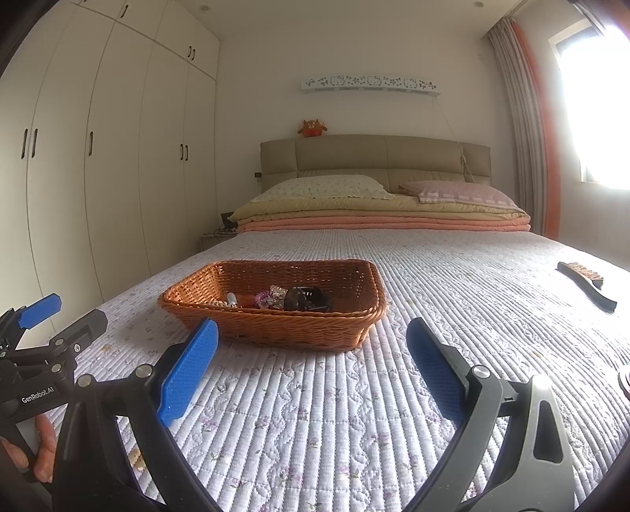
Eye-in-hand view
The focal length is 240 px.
Is distance camera to point (270, 164) smaller than 99 inches? Answer yes or no.
Yes.
Depth estimate for point (293, 236), please.
The depth is 39.7 inches.
Camera-to-point (489, 305) range?
I'd say 12.7 inches.
Work out how far point (428, 239) is from the camera's viewpoint.
34.6 inches from the camera.
Find the depth of point (508, 236).
It's about 36.7 inches away.
